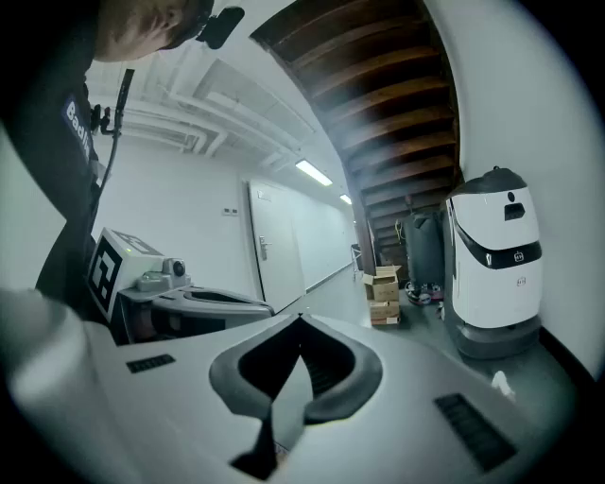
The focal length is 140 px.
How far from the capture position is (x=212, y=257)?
4.620ft

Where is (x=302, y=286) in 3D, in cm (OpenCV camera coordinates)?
(0.4, 86.0, 252.8)

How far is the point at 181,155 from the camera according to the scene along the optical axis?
48.35 inches

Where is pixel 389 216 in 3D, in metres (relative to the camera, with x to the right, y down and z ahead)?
(1.311, -0.346, 1.934)

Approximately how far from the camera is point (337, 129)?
1180 mm

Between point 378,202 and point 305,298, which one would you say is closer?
point 378,202

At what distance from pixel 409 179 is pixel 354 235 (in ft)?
13.02

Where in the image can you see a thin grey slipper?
(286, 402)

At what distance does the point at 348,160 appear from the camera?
1.46 meters

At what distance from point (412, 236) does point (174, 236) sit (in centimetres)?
252.9

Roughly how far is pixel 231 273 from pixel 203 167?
1359 mm

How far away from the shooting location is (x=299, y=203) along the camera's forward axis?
287.8cm

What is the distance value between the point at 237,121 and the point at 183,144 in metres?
0.71

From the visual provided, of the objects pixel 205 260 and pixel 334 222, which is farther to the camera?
pixel 334 222

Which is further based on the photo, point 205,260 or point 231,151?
point 231,151

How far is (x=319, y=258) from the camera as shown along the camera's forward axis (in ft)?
10.27

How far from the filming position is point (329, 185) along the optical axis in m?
3.72

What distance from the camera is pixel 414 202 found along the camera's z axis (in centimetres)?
152.4
